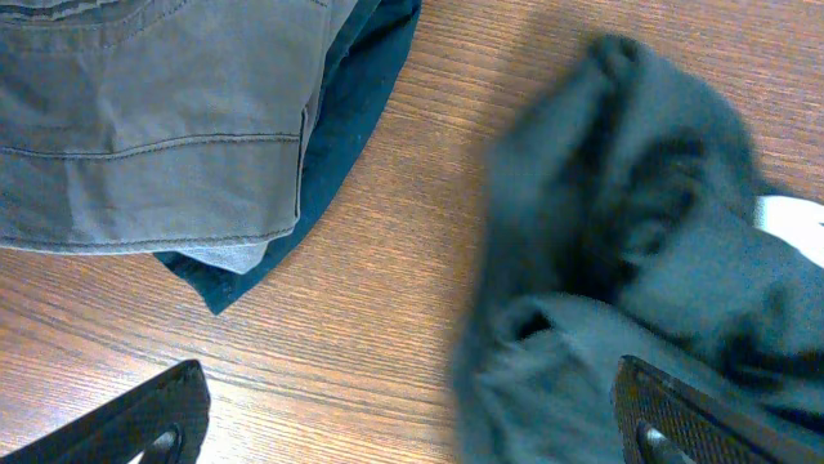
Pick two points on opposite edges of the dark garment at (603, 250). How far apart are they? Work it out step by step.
Actual size: about 15.1 cm
Opposite edges: (486, 250), (795, 250)
Size in the image = 795 - 486 = 309 px
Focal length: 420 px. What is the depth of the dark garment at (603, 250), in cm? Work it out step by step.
Distance = focal length * actual size / size in the image = 420 * 15.1 / 309 = 20.5 cm
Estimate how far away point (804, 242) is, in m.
0.216
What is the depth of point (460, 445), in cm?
22.5
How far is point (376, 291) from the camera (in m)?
0.228
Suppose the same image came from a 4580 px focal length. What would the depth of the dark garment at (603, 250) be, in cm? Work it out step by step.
Distance = focal length * actual size / size in the image = 4580 * 15.1 / 309 = 223.8 cm
